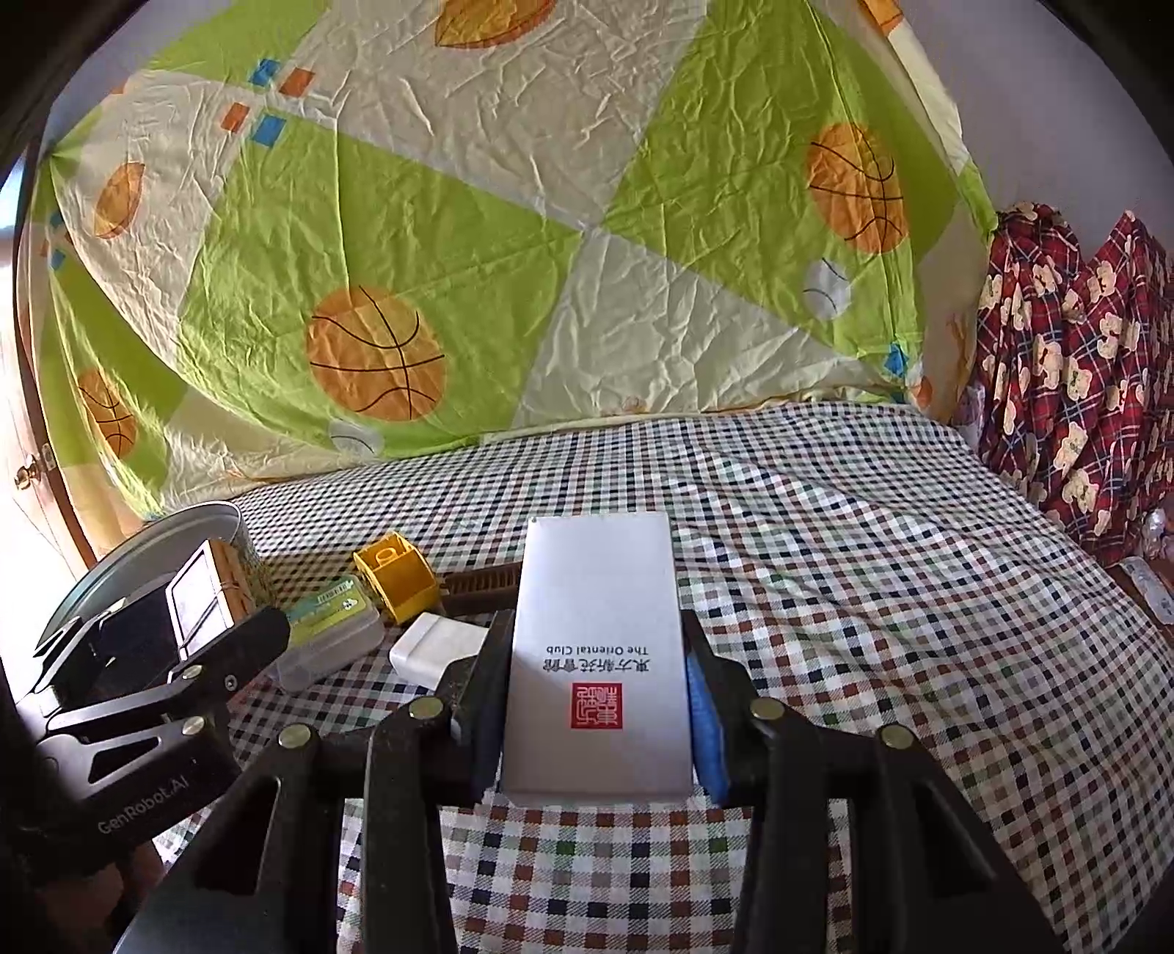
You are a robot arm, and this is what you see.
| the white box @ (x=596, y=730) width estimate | 39 mm |
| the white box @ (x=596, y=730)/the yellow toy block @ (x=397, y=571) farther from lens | The yellow toy block |
